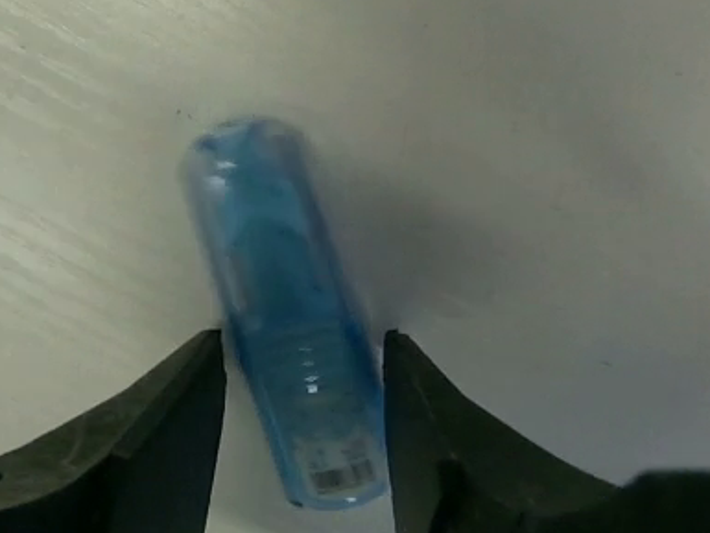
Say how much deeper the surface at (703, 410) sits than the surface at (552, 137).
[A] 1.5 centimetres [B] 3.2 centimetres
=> [B] 3.2 centimetres
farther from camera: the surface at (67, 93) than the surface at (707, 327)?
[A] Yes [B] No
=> [B] No
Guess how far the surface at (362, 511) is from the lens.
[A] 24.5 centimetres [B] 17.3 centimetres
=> [B] 17.3 centimetres
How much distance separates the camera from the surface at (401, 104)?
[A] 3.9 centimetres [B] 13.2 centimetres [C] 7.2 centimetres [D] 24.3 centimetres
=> [B] 13.2 centimetres
